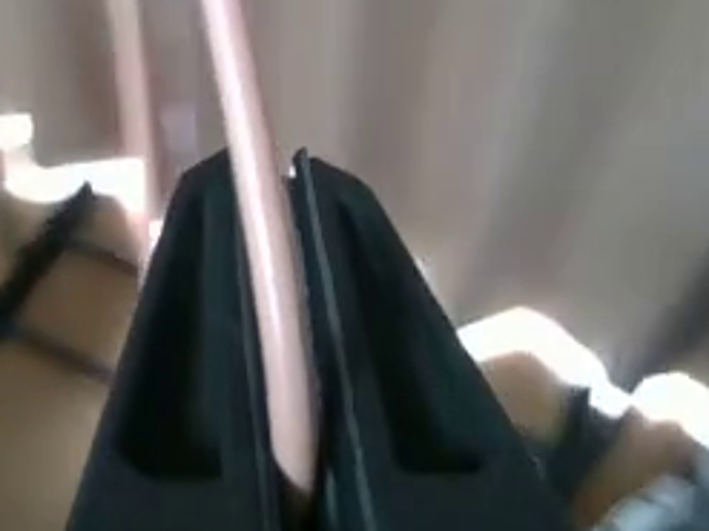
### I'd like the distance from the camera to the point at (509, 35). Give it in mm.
884 mm

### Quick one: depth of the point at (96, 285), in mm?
1216 mm

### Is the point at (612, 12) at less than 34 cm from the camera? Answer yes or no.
no

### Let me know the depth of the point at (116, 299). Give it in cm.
121.1 cm

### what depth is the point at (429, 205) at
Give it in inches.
43.6 in

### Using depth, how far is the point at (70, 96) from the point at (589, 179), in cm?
62.3 cm

